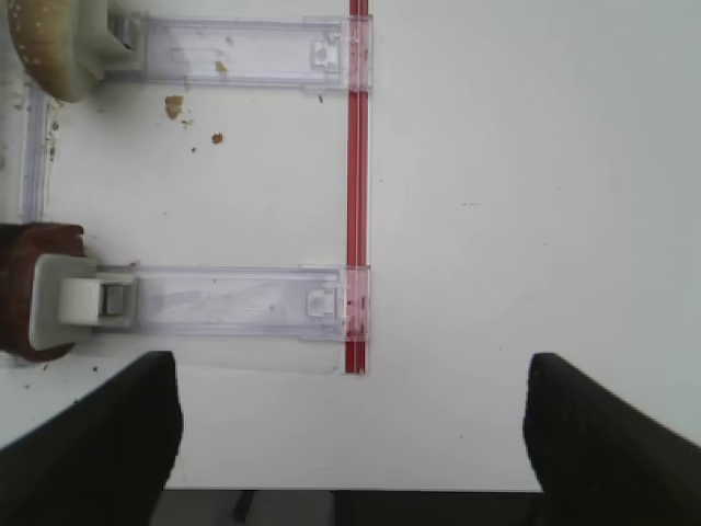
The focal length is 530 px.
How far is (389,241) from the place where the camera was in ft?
0.909

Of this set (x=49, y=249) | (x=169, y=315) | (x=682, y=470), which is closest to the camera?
(x=682, y=470)

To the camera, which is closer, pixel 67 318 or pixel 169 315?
pixel 67 318

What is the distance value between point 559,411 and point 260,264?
19.4 cm

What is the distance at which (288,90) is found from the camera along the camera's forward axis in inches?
11.08

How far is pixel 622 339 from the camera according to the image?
277 mm

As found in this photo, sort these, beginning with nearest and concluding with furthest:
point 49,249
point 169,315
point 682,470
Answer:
1. point 682,470
2. point 49,249
3. point 169,315

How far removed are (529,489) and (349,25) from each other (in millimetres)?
255

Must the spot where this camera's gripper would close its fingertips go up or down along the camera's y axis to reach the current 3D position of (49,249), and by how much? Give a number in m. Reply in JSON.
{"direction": "up", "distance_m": 0.032}

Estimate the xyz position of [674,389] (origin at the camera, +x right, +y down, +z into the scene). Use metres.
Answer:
(0.164, 0.073, 0.276)

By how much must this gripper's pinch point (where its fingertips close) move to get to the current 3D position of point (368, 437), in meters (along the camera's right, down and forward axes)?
(0.008, 0.063, 0.150)

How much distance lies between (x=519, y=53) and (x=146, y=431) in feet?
0.865

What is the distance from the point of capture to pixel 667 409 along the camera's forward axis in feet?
0.904

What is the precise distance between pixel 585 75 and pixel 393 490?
0.778ft

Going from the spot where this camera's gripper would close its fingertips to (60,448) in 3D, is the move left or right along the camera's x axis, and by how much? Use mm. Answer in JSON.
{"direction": "left", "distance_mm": 43}

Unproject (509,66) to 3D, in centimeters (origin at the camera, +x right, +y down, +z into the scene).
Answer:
(8.3, -9.6, 28.6)

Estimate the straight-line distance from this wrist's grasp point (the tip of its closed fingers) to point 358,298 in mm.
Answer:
155

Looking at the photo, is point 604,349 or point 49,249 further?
point 604,349

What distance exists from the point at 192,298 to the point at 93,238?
2.30 inches

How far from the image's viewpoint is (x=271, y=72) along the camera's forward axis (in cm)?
28.1

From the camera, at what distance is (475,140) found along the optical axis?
0.927ft

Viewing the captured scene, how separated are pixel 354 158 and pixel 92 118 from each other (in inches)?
5.35

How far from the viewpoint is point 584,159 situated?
0.930 feet

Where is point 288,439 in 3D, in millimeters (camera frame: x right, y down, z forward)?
(-32, 96, 268)

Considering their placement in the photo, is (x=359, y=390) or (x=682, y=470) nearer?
(x=682, y=470)

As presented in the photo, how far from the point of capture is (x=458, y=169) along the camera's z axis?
28.1 centimetres

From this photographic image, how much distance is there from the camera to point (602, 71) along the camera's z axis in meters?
0.287
